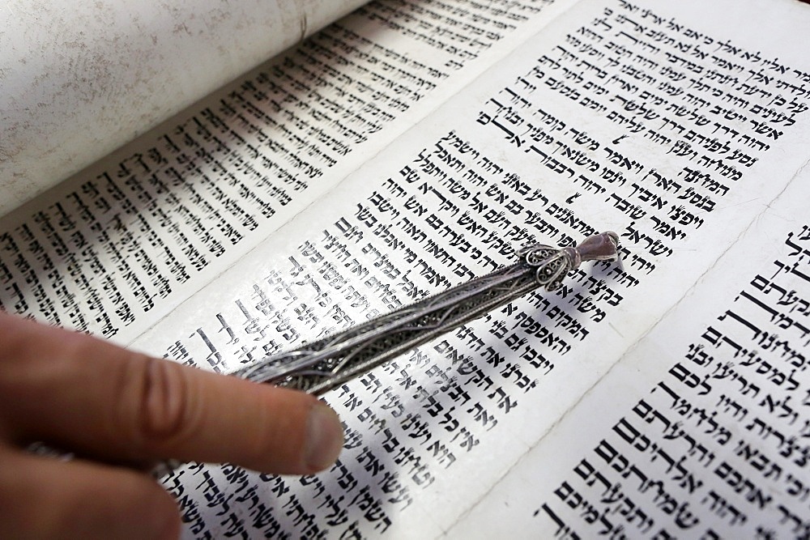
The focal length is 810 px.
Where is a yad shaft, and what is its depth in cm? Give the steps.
Position in the image: (418, 323)
Edges: (152, 472), (616, 235)
Size in pixels = sqrt((616 - 152)^2 + (472 - 235)^2) = 521 px
Physical size ≈ 11.5 cm
Distance = focal length * physical size / size in pixels = 810 * 11.5 / 521 = 17.9 cm
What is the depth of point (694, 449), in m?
0.18
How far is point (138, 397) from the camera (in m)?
0.15
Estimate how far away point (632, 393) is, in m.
0.19
